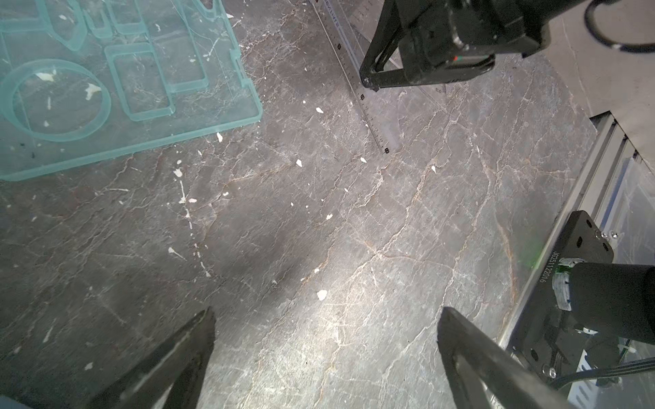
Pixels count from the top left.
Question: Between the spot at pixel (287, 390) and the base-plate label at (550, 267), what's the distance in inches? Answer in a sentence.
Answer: The distance from the spot at pixel (287, 390) to the base-plate label at (550, 267) is 11.5 in.

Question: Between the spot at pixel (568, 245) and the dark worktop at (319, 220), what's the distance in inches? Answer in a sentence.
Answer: The distance from the spot at pixel (568, 245) to the dark worktop at (319, 220) is 11.5 in.

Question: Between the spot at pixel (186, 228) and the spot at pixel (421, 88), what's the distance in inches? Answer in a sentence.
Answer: The distance from the spot at pixel (186, 228) to the spot at pixel (421, 88) is 9.9 in.

